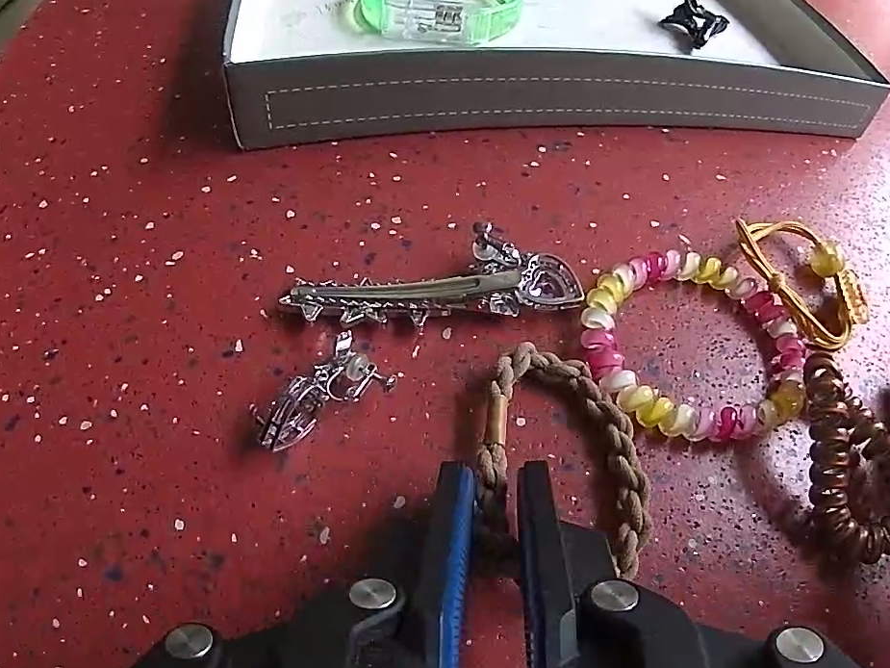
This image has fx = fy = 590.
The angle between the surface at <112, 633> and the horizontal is 0 degrees.
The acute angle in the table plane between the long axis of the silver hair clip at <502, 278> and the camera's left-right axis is 10 degrees.
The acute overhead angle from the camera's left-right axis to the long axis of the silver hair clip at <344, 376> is 34 degrees.
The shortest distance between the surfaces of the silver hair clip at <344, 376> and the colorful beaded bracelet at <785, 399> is 4.9 cm.
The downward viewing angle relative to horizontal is 58 degrees.
